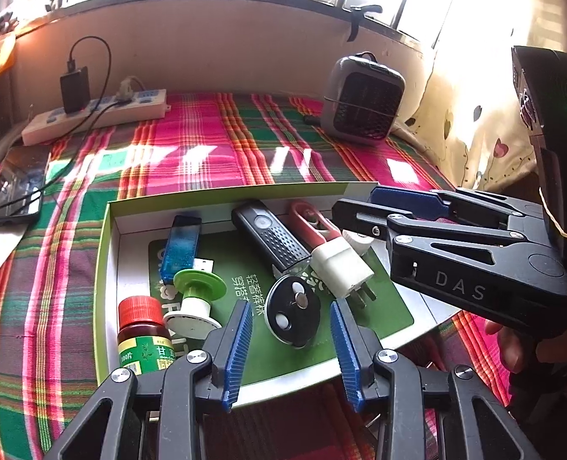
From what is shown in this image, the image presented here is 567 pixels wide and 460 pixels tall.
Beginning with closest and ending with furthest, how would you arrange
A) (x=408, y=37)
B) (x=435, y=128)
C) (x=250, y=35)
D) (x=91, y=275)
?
(x=91, y=275), (x=250, y=35), (x=408, y=37), (x=435, y=128)

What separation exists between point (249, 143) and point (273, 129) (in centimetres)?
6.7

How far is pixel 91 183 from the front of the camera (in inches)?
8.38

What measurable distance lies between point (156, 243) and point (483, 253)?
0.668 feet

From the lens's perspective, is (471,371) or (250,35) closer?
(471,371)

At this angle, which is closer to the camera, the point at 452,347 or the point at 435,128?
the point at 452,347

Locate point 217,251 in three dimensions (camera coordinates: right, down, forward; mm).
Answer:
(-50, 16, 192)

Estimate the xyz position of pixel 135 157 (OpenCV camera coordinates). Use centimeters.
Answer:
(-16.7, -8.3, 25.3)

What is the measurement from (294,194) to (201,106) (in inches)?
11.11

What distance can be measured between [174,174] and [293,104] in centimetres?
31.2

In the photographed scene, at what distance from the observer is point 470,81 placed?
0.398 meters

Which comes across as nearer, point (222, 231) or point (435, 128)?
point (222, 231)

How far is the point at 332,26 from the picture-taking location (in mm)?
394

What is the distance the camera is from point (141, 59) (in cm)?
34.7

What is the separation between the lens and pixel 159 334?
116 mm

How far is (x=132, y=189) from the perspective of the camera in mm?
220

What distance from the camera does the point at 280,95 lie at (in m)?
0.484

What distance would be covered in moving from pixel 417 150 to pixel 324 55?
0.884 feet

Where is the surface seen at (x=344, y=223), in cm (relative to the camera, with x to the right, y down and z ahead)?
(3.7, -0.4, 15.4)

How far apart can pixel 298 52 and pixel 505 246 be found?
0.504 metres

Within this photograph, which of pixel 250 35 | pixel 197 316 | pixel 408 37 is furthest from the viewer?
pixel 408 37

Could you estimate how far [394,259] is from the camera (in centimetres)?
9.4

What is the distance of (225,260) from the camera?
0.188 metres
